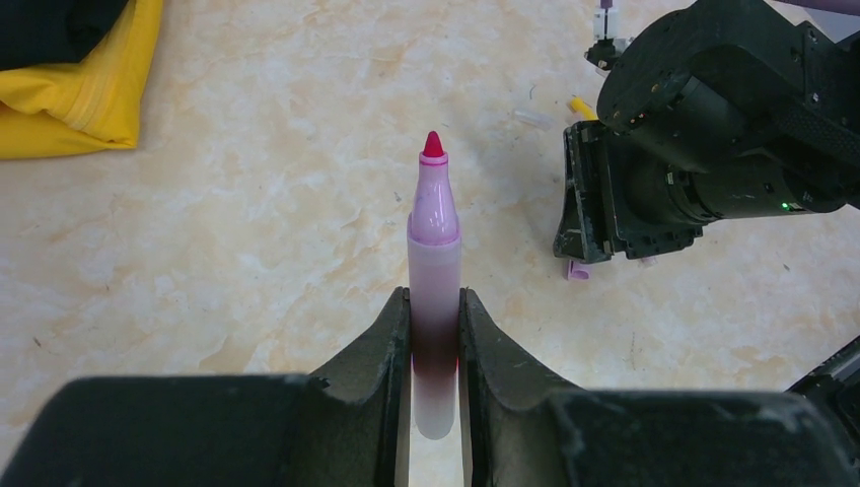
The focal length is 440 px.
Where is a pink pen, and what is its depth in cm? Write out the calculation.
Position in the image: (434, 223)
Endpoints: (410, 286), (460, 284)
Apparent size = sqrt((460 - 410)^2 + (286 - 284)^2) = 50 px
Physical size: about 1.3 cm
Depth = focal length * physical size / apparent size = 440 * 1.3 / 50 = 11.4 cm
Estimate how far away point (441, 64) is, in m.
0.449
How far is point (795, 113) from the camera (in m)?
0.173
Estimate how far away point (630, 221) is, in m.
0.295
